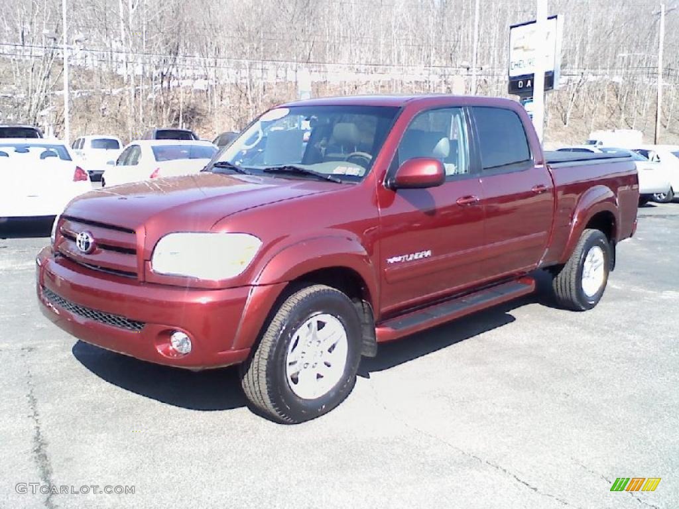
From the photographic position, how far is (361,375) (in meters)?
4.82

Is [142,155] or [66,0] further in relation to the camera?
[66,0]

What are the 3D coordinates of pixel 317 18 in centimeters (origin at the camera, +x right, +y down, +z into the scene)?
(-137, -1458, 4244)

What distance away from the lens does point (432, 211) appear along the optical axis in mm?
4645

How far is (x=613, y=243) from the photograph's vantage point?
7.00 m

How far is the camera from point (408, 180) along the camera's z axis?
14.0 feet

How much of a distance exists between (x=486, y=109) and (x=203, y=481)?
364cm

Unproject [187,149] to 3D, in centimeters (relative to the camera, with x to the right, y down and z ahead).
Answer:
(-286, -198, 1293)

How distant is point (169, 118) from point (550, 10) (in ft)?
80.2

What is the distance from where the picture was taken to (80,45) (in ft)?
129

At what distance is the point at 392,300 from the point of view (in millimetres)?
4492

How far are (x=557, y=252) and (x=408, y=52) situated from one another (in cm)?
3960

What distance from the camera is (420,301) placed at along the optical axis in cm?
475

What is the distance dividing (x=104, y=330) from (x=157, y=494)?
1.01m

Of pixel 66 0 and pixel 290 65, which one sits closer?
pixel 66 0

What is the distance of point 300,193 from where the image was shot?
409 cm

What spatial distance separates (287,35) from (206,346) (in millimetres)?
40830

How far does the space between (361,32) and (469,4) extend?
24.4 feet

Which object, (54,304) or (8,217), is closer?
(54,304)

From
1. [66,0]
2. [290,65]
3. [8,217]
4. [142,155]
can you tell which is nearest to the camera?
[8,217]

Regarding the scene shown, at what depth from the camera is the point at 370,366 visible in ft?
16.4

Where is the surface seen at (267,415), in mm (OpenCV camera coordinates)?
(-418, 938, 3984)

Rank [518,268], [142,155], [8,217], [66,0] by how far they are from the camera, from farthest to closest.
1. [66,0]
2. [142,155]
3. [8,217]
4. [518,268]
